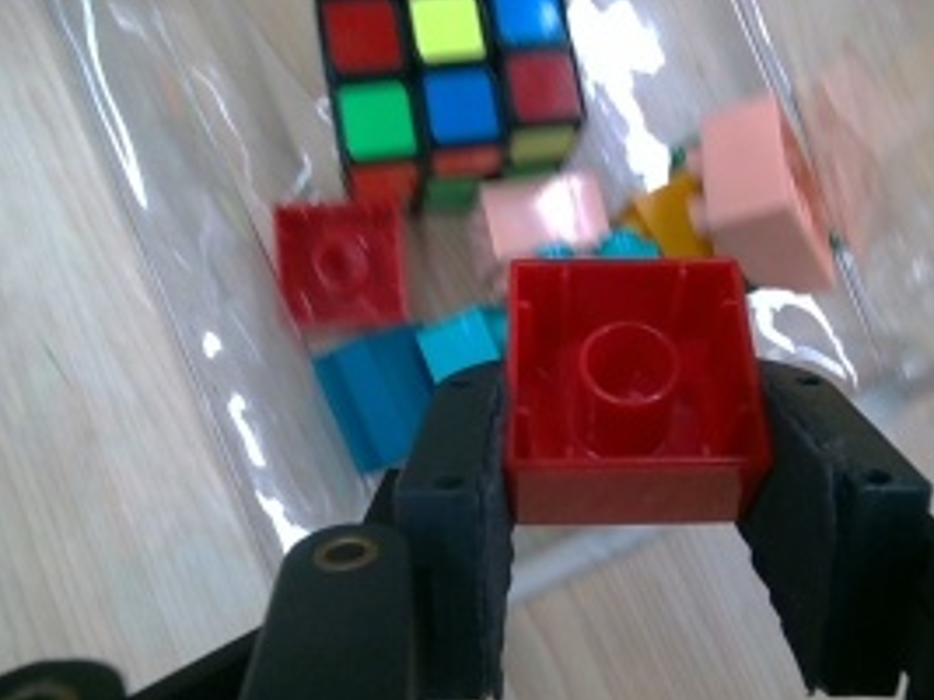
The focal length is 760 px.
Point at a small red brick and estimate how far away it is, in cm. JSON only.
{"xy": [337, 264], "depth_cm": 19.6}
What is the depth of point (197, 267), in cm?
20.8
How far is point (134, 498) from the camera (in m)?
0.20
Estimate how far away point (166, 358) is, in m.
0.21
